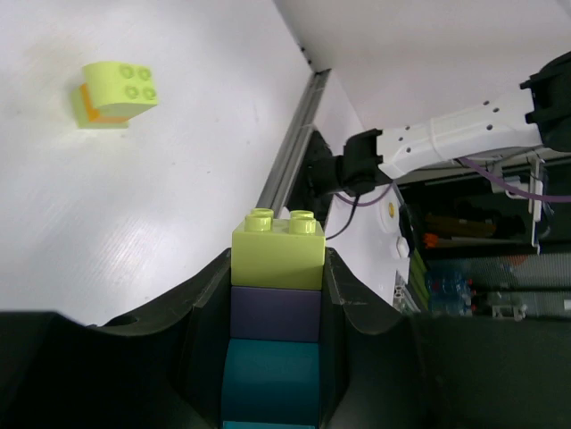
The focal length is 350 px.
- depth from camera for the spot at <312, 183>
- 60.5 centimeters.
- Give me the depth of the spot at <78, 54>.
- 31.9 centimeters.
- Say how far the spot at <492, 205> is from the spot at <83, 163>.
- 451.1 centimeters.
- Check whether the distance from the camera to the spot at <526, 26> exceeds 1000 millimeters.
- No.
